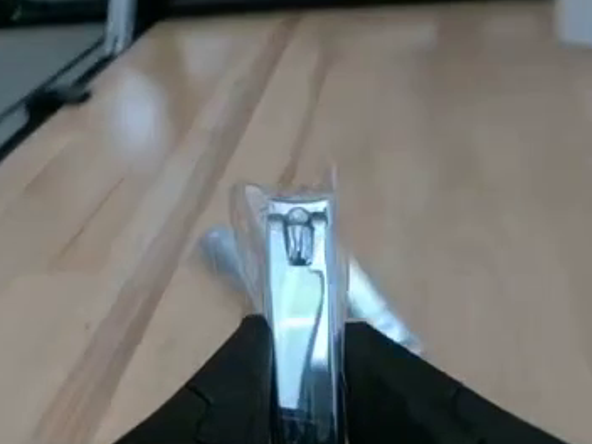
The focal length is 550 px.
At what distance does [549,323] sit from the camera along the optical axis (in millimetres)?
239

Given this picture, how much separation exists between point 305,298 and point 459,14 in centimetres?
56.1

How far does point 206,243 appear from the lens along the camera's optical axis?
0.297 m

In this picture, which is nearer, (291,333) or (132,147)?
(291,333)

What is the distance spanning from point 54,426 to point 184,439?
18.3 cm

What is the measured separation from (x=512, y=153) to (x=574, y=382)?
0.175m

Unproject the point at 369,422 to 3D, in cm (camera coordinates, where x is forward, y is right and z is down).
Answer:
(8.3, 1.1, 3.1)

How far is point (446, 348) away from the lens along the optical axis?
231 mm

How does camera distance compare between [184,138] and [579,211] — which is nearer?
[579,211]

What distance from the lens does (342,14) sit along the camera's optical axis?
62.1 centimetres

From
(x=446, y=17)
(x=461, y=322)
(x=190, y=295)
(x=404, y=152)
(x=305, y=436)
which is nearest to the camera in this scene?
(x=305, y=436)

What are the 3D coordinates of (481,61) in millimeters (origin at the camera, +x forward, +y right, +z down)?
(474, 153, -133)

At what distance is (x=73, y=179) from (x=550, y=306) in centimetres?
30.3

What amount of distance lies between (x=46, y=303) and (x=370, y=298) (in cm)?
16.4

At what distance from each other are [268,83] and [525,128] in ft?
0.695

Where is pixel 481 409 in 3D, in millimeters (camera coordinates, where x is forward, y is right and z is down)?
(69, 23, 24)

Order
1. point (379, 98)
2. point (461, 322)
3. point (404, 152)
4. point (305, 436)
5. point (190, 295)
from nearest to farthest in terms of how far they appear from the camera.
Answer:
point (305, 436)
point (461, 322)
point (190, 295)
point (404, 152)
point (379, 98)

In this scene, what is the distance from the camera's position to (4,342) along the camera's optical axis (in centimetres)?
24.9

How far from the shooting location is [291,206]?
0.332 feet

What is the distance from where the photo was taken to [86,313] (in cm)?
26.1

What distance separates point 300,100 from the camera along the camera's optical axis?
44.3 centimetres

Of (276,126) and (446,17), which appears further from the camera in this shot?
(446,17)

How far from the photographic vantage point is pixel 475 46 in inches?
19.86
